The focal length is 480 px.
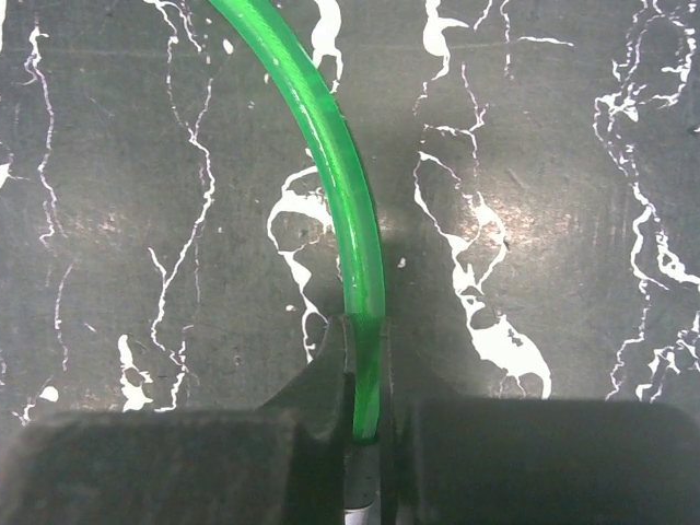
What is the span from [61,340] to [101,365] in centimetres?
1.6

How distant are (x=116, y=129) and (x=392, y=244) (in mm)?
96

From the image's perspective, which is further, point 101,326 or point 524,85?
point 101,326

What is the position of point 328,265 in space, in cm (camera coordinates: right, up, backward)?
(-0.7, -0.1, -15.3)

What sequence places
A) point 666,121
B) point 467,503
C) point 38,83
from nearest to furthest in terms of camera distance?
1. point 467,503
2. point 666,121
3. point 38,83

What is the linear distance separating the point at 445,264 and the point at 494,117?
0.05 m

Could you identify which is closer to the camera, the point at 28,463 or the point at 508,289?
the point at 28,463

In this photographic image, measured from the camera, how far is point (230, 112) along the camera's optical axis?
15.1 centimetres

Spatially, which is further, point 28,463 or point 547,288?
point 547,288

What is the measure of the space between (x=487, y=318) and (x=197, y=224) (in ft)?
0.32

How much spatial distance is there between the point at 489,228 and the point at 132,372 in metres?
0.13

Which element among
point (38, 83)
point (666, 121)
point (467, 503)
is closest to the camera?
point (467, 503)

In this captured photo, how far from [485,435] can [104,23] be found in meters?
0.17

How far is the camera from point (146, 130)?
0.15 metres

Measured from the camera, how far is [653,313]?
0.14 meters

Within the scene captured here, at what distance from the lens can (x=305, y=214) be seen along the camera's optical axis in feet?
0.50

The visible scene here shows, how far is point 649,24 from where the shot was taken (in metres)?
0.13

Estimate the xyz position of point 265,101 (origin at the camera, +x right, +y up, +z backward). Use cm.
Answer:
(-2.6, 5.0, -14.9)

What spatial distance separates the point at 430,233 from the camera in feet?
0.48

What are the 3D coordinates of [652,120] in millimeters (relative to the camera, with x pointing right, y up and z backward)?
(90, 42, -136)

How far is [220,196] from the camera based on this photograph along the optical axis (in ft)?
0.51

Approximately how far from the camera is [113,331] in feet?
0.54

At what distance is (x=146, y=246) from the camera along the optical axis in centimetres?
16.0
